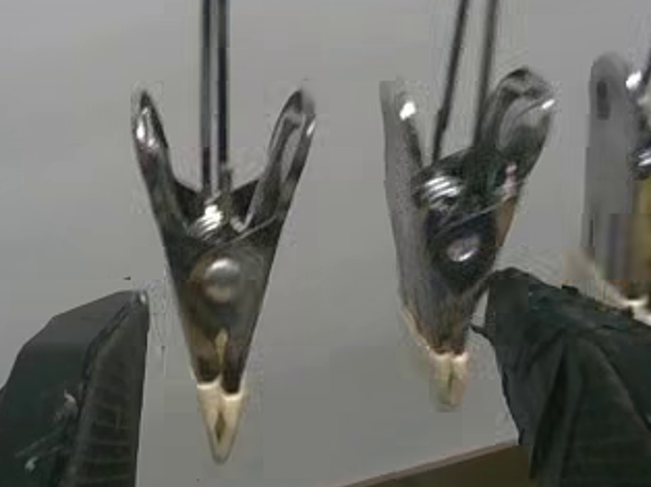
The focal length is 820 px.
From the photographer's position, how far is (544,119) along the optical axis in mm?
135

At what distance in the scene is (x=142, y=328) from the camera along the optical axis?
106mm

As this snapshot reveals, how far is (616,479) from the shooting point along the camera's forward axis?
0.075 meters

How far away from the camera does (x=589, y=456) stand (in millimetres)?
80

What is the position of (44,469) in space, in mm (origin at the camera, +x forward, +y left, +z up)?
(66, 23, -19)

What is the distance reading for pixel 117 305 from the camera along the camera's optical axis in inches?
3.90

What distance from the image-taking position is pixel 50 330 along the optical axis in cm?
8.5

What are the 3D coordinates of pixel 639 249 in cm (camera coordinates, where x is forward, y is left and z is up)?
(19.1, -7.1, -0.1)

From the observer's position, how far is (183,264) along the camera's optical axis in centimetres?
13.0

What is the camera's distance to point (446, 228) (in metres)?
0.124

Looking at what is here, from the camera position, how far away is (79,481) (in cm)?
6.7
